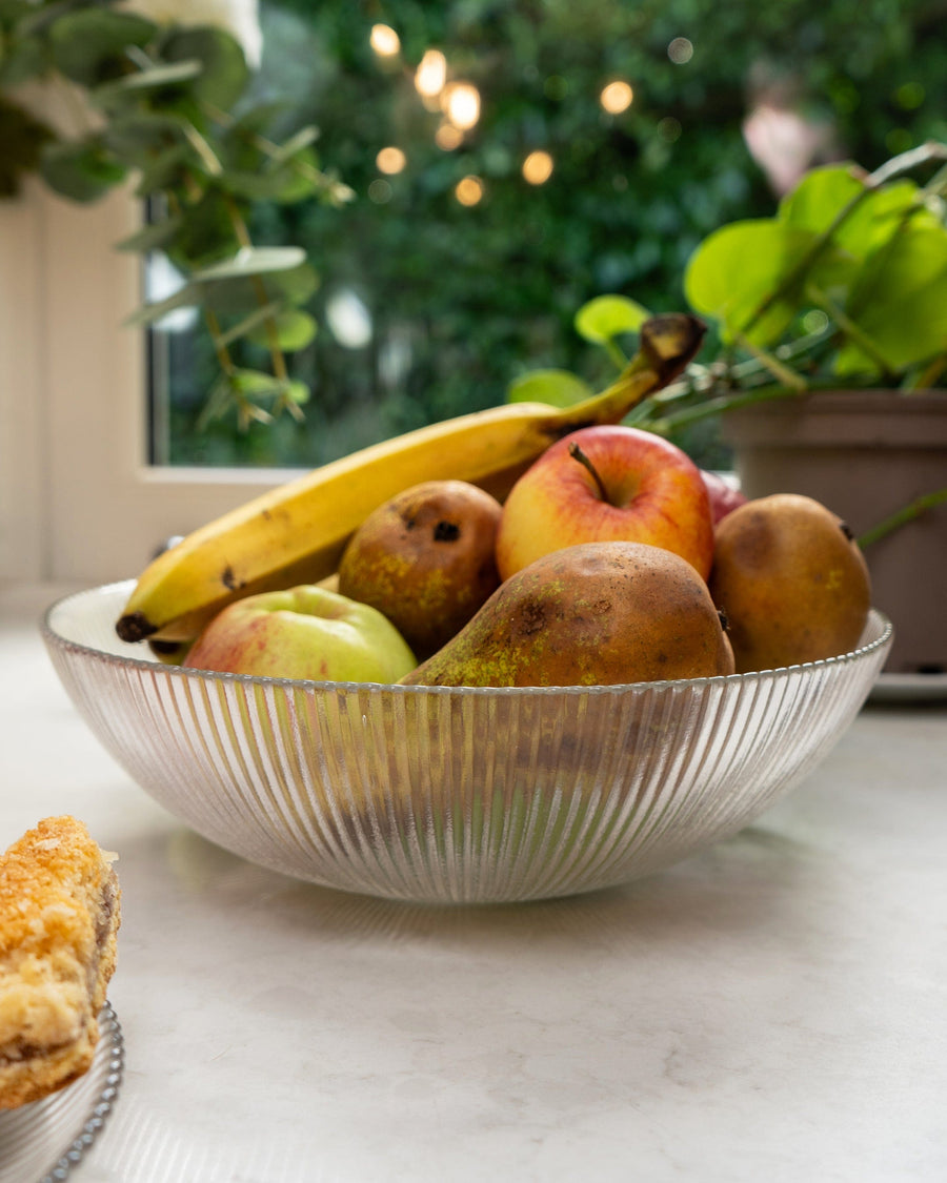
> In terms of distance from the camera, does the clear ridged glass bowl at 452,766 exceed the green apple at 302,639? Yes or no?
no
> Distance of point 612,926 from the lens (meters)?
The camera is 0.546 m from point 612,926.
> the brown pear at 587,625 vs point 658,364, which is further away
That would be point 658,364.
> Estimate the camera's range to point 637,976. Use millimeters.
Estimated at 514 mm.
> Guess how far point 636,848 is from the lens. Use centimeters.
Roughly 52.5 cm.
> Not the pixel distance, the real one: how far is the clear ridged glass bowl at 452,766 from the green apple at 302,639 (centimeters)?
Best guess: 10.6 cm.
